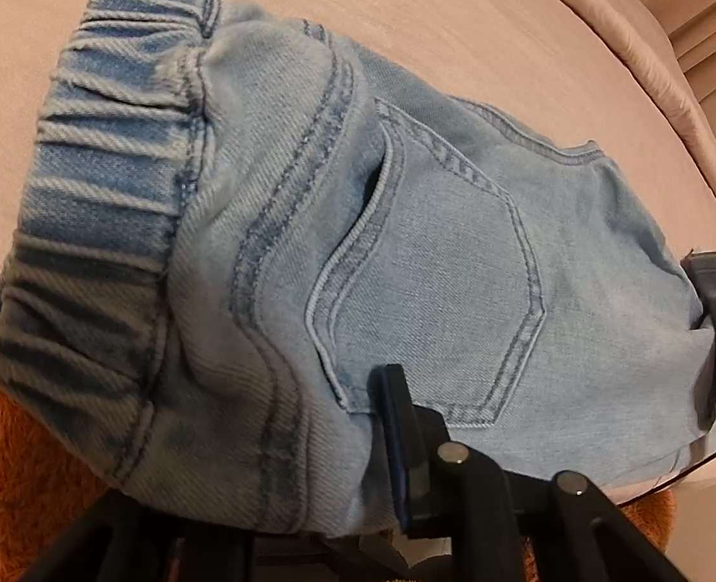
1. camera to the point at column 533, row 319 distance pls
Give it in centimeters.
15.4 cm
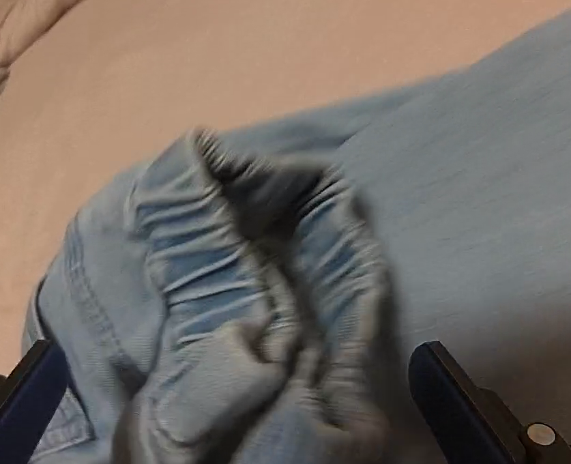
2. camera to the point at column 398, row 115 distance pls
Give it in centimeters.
16.6 cm
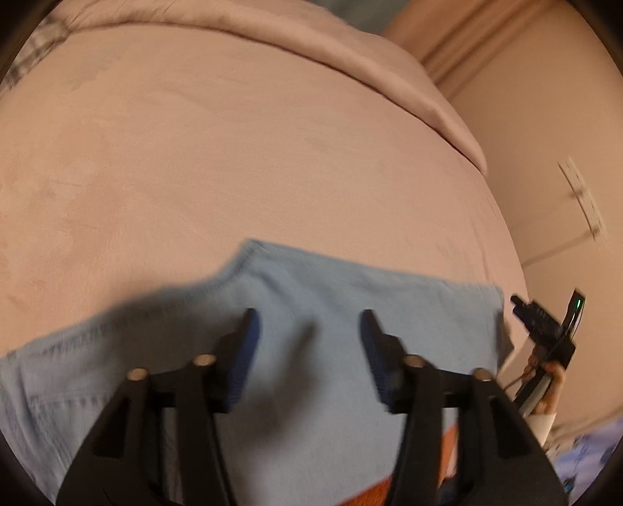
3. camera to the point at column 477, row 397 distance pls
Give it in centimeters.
5.5 cm
